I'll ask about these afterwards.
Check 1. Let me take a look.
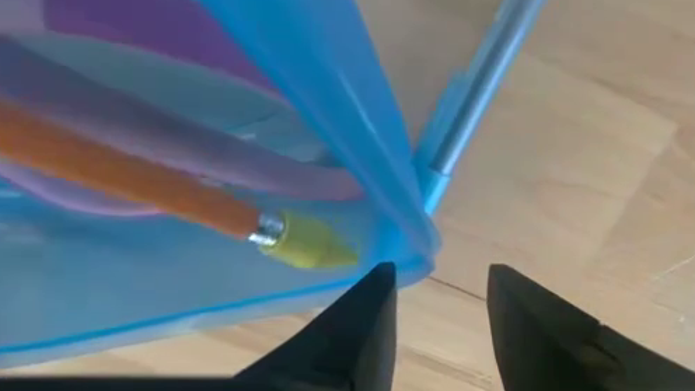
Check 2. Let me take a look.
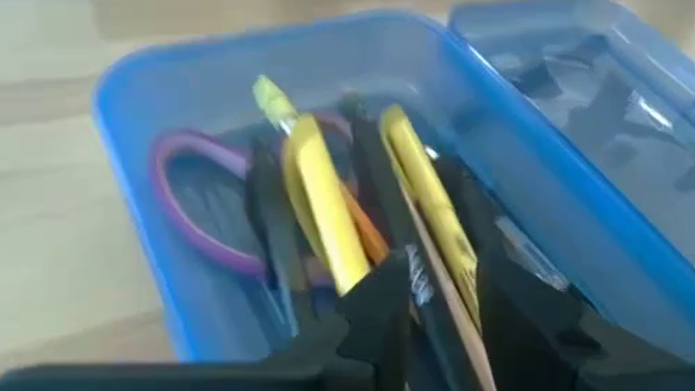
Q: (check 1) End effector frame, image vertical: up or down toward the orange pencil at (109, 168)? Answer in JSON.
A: {"value": "up"}
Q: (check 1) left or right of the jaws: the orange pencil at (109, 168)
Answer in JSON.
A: {"value": "left"}
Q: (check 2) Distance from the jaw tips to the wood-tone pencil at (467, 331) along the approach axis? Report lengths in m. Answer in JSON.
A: {"value_m": 0.013}
